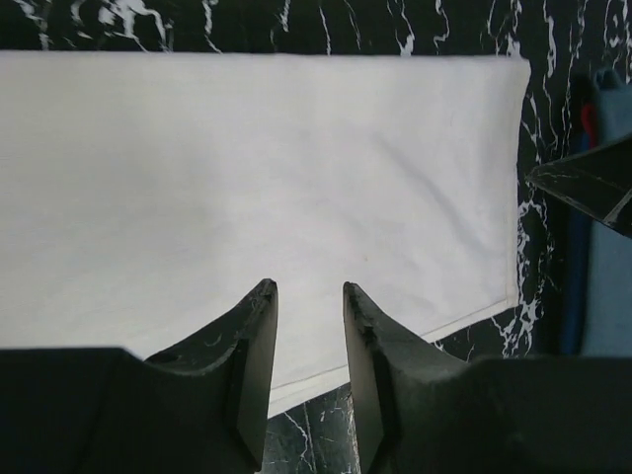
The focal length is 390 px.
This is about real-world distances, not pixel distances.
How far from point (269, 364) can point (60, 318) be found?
150 millimetres

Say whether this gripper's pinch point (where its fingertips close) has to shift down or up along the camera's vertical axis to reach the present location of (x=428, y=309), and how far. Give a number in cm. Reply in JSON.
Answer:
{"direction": "down", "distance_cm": 4.2}

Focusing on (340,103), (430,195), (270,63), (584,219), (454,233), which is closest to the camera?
(270,63)

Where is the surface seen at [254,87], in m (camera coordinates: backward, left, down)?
(-0.243, 0.040, -0.097)

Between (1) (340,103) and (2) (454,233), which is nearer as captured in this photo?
(1) (340,103)

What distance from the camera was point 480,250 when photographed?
1.185 ft

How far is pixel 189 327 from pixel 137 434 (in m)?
0.214

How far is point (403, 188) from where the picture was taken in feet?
1.012

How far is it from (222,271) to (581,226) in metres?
0.373

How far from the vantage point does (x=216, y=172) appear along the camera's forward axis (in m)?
0.240

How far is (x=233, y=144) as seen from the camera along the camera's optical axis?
0.795ft

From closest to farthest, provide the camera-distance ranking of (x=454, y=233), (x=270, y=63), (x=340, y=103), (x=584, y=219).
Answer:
(x=270, y=63) < (x=340, y=103) < (x=454, y=233) < (x=584, y=219)

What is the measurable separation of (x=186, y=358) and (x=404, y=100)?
10.80 inches

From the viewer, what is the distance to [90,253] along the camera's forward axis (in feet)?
0.707

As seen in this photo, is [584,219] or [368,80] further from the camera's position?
[584,219]

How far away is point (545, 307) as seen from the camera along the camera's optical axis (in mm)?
425

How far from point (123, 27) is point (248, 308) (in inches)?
7.33

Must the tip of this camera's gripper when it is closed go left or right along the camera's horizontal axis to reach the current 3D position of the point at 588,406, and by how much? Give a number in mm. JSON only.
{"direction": "right", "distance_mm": 24}

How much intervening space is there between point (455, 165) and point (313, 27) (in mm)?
163

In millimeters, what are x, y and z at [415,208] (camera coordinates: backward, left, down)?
(-317, -81, -26)

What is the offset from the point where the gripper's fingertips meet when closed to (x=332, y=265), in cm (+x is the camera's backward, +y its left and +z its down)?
(-14.0, -1.3, -0.1)

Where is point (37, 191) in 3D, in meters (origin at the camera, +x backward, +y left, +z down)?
(-0.200, 0.147, -0.026)

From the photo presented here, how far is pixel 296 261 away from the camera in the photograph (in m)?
0.275

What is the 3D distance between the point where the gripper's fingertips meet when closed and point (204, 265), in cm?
11.9

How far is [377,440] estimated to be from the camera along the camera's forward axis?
82 millimetres

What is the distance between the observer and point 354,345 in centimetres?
13.4

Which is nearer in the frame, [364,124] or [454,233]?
[364,124]
